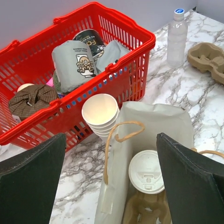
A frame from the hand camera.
How much distance separates the camera from point (118, 94)? Use mm. Number only. -> 536
Say the depth of the brown paper bag near (154, 121). Use mm. Number only. -> 338
Which of the lidded coffee cup near (146, 171) or point (109, 106) is the shorter distance from the camera? -> lidded coffee cup near (146, 171)
Tell me: point (211, 47) or point (122, 65), which is nearer the camera? -> point (122, 65)
In this picture, how far from the camera is point (13, 206)? Use mm. Number only. -> 76
From where the camera is, is point (137, 171) the more distant one compared to point (80, 209)? -> No.
I want to know how far the lidded coffee cup near (146, 171) is from point (13, 206). Use mm. Number only. -> 333
